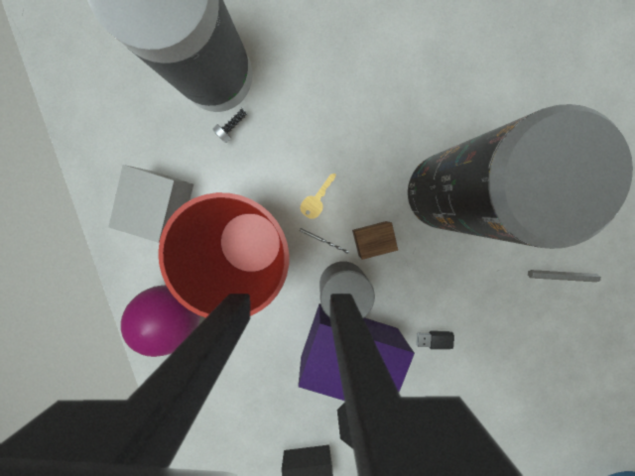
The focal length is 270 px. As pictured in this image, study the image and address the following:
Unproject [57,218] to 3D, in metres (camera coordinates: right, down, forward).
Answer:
(-0.994, -0.074, 1.040)

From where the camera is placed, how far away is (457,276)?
0.253 metres

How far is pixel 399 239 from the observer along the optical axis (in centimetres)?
24.9

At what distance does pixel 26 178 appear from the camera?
1.021 m

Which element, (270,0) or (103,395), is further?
(103,395)

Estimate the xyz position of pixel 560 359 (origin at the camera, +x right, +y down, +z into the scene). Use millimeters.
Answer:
(235, 118, 264)

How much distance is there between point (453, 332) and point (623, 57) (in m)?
0.278

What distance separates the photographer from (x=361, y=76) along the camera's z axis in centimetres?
23.2

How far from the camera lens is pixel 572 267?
0.831 feet

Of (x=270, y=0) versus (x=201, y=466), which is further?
(x=201, y=466)

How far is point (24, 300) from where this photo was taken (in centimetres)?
107.7

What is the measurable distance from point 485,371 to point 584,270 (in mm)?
132

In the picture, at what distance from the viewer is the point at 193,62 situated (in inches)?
6.26

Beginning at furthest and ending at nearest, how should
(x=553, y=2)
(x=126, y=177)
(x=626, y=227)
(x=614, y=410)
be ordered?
(x=614, y=410)
(x=626, y=227)
(x=553, y=2)
(x=126, y=177)

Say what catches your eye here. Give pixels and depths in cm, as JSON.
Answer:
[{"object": "key", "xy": [316, 200], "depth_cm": 24.0}, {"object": "block", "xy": [375, 240], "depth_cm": 22.9}, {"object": "cylinder", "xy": [346, 283], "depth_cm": 21.4}, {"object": "can", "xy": [529, 179], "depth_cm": 12.3}, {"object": "ball", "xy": [156, 322], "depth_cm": 20.0}, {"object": "cup", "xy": [222, 253], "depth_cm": 24.3}]

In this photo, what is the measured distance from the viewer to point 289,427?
0.270 metres

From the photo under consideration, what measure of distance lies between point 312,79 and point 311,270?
165 mm
